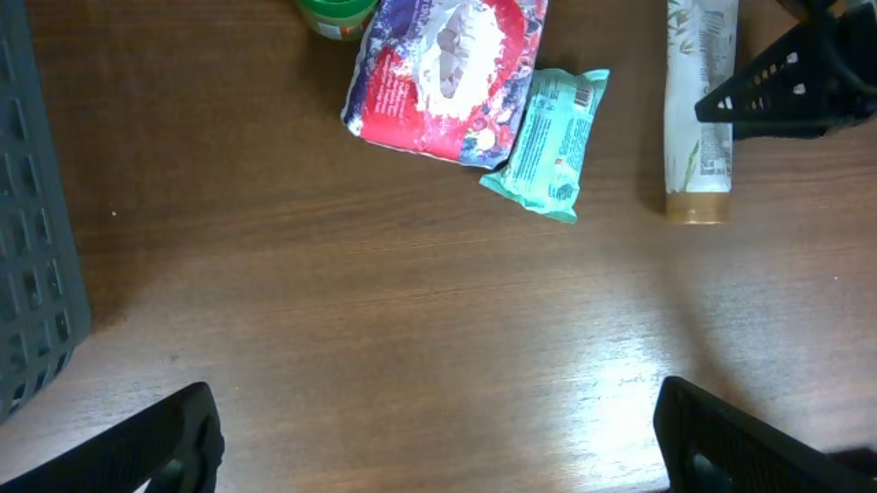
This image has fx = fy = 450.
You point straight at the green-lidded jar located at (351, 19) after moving six centimetres to the left and eight centimetres up.
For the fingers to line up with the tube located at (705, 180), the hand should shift twenty-two centimetres to the right.
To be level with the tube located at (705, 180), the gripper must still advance twenty-eight centimetres.
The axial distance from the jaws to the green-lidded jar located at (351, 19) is twenty-six centimetres.
